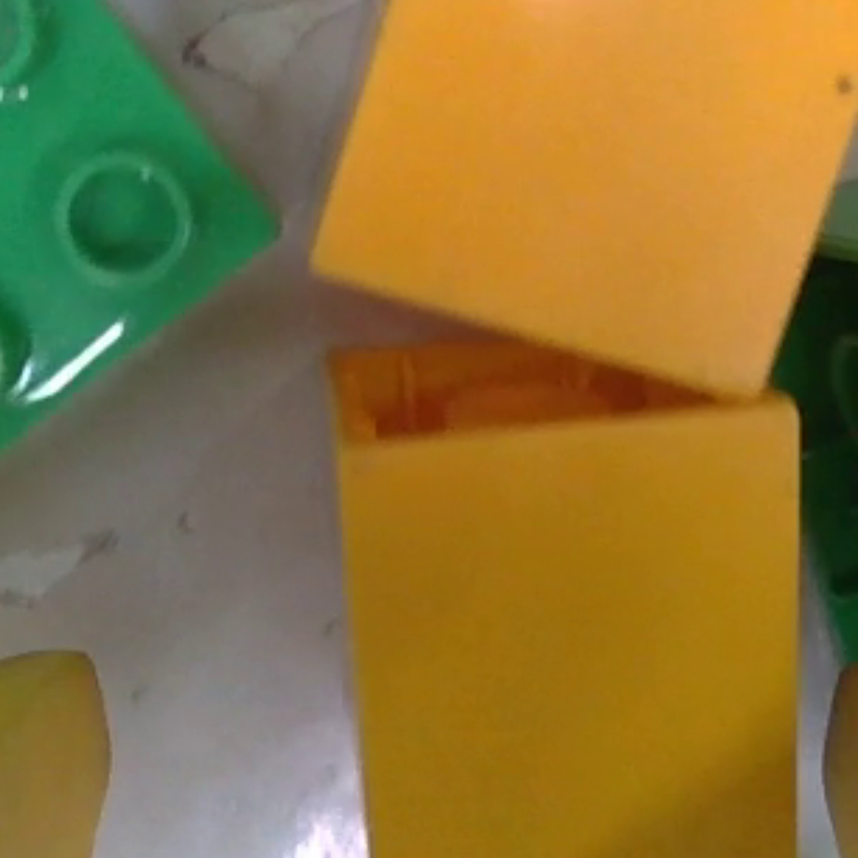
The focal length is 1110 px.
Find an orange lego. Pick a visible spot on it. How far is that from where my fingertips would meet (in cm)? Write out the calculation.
Where the fingertips would meet: pixel (467, 714), depth ~ 9.4 cm
Orange lego: pixel (559, 671), depth ~ 7.7 cm
Forward = object depth - fingertip depth = 7.7 - 9.4 = -1.7 cm
Right of the fingertips ~ 0.6 cm
Down from the fingertips ~ -0.9 cm
Distance = sqrt(forward**2 + right**2 + down**2) = sqrt((-1.7)**2 + 0.6**2 + (-0.9)**2) = 2.0 cm
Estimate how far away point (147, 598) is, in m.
0.10
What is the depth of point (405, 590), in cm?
7.5
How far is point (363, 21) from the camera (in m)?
0.10
